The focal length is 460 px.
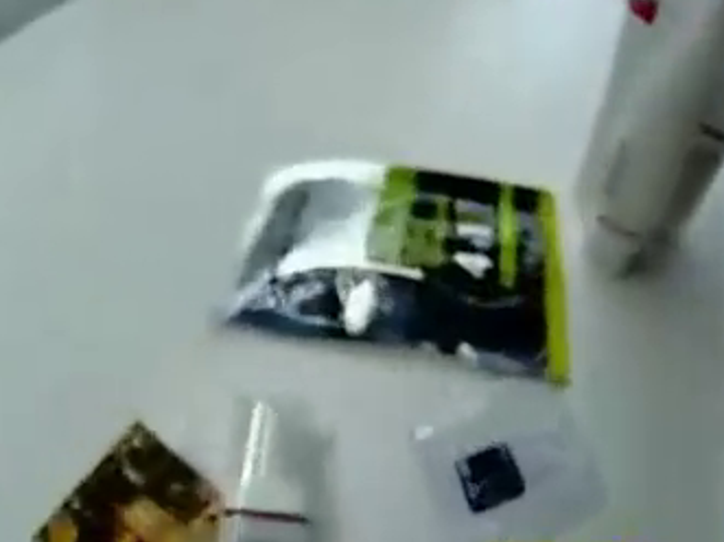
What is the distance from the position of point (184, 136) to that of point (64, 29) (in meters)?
0.544

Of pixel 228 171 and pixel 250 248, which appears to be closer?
pixel 250 248

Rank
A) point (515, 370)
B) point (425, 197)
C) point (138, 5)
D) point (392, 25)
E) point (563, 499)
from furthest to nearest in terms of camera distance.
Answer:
point (138, 5), point (392, 25), point (425, 197), point (515, 370), point (563, 499)

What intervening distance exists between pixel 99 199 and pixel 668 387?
0.332 meters

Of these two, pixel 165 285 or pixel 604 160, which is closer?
pixel 604 160

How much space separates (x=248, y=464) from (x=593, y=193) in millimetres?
207

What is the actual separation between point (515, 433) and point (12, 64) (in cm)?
78.0

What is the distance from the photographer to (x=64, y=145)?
12.25 inches

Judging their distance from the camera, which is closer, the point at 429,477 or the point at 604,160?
the point at 429,477

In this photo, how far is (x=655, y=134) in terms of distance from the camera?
0.150 metres

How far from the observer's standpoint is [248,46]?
39.5cm

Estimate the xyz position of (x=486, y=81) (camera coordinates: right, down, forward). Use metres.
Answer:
(0.101, -0.152, 0.340)

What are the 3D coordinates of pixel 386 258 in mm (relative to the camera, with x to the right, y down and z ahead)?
(11, -6, 215)

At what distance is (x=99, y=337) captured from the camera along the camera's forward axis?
0.193 m

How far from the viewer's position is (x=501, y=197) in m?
0.244

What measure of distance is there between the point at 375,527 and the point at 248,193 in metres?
0.184

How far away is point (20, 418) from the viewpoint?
165 mm

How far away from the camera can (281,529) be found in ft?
0.388

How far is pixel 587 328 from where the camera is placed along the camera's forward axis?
195 mm

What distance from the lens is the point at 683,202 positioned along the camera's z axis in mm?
197

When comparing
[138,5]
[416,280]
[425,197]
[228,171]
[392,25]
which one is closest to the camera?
[416,280]

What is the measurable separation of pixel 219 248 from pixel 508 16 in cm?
44.5

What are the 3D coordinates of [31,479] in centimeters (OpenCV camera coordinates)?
(-14.2, 8.5, 14.7)
